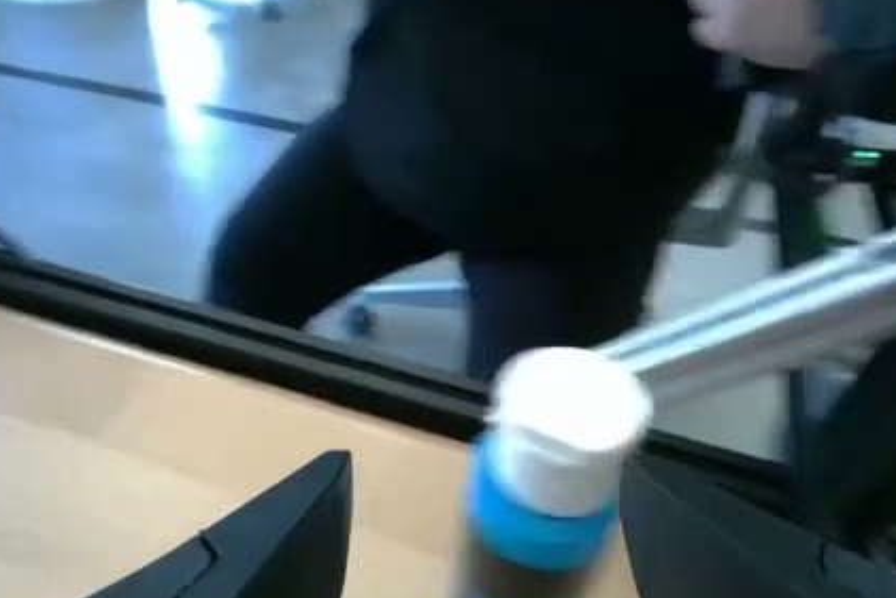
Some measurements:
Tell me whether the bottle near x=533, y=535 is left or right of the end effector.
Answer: right
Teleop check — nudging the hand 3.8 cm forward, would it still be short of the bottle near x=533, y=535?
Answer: No
